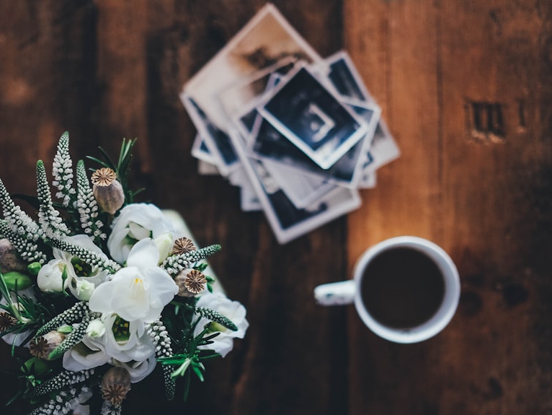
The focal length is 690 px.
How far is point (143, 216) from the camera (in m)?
0.490
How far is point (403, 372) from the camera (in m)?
0.711
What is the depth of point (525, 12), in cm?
70.8
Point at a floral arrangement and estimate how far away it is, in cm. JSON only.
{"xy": [94, 291], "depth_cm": 46.1}
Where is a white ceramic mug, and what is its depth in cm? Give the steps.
Pixel: (364, 312)
Edge pixels: (314, 292), (458, 289)
Size in pixels = sqrt((458 - 314)^2 + (292 - 289)^2) = 144 px
Physical size ≈ 13.3 cm
Distance from the camera = focal length * physical size / size in pixels = 690 * 13.3 / 144 = 63.7 cm
